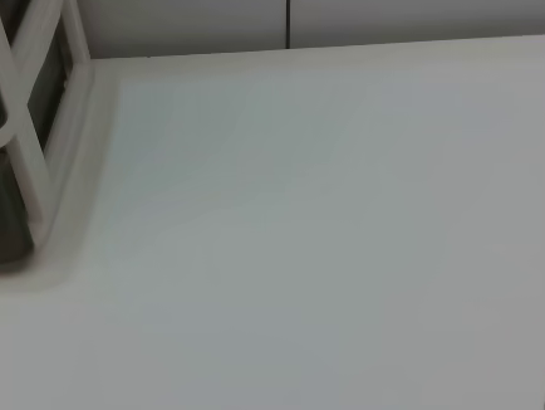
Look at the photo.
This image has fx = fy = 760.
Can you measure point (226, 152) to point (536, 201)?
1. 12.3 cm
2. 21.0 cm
2. 21.0 cm

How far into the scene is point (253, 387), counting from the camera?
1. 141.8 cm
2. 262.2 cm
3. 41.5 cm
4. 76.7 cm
3. 41.5 cm

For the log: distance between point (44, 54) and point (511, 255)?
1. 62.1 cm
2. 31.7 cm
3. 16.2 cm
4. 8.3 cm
2. 31.7 cm

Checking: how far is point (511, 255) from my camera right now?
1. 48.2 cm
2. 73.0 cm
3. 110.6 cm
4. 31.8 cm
1. 48.2 cm

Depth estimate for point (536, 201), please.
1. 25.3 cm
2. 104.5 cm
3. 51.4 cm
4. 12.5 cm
3. 51.4 cm

